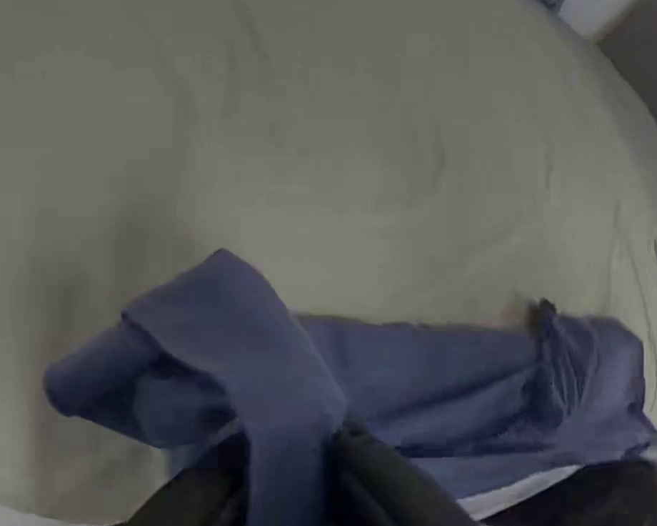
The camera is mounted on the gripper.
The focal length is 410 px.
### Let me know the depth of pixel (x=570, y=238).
18.2 inches.

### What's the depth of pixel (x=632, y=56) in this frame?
36.1 inches.

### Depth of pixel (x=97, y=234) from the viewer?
9.7 inches.

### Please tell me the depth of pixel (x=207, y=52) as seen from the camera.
13.6 inches.

